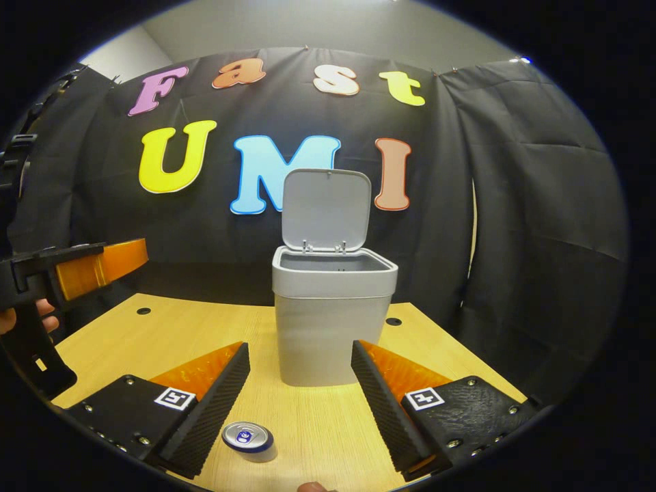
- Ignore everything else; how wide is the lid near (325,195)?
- ~189 millimetres
